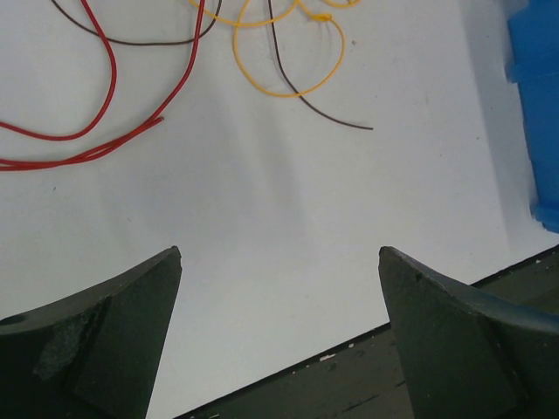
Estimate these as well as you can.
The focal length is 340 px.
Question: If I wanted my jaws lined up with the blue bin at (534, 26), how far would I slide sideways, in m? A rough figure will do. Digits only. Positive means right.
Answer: 0.21

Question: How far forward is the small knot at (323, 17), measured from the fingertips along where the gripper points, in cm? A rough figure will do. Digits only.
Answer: 20

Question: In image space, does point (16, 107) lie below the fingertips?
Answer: no

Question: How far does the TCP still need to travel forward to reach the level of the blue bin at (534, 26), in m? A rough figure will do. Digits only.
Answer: 0.21

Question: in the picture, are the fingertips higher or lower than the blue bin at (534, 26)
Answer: lower

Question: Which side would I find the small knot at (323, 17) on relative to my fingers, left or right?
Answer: right

